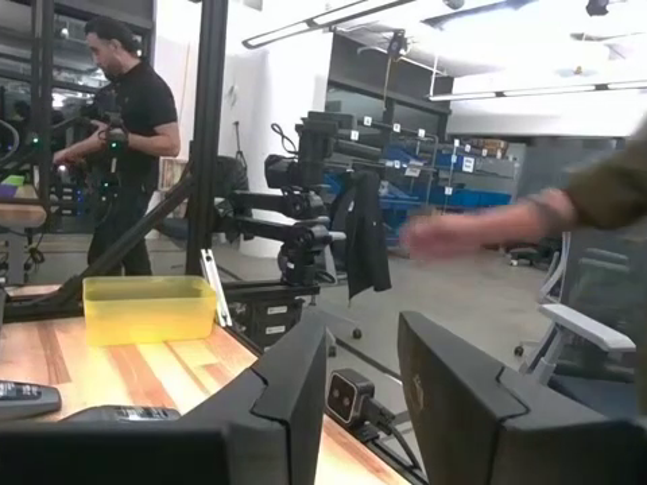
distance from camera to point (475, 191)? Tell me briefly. The depth is 17.4 feet.
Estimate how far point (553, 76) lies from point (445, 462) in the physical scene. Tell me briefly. Estimated: 18.7 feet.
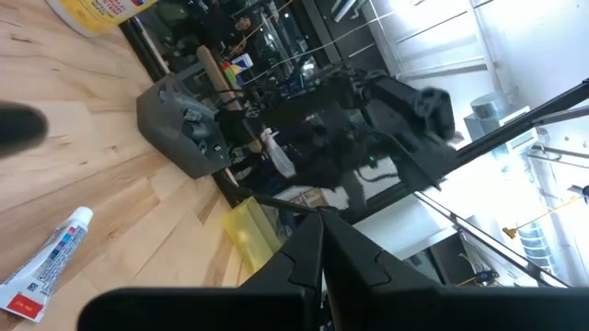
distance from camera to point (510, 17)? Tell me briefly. The depth is 8.7 feet.
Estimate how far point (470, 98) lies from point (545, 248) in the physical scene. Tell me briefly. Estimated: 6.2 feet.
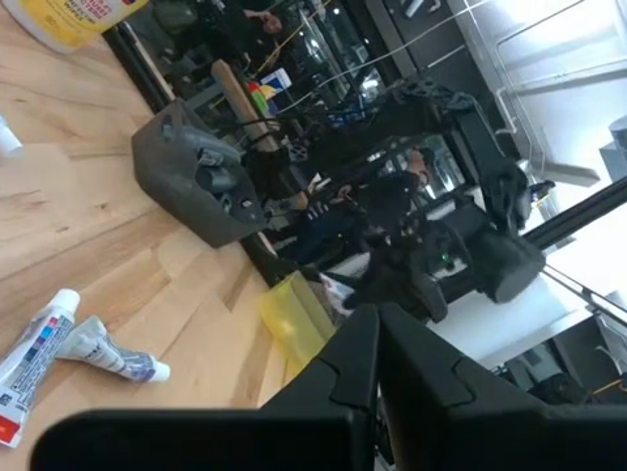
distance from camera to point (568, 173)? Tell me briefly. The depth is 14.1 feet.
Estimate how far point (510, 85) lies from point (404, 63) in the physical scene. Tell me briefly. Estimated: 4.0 feet.
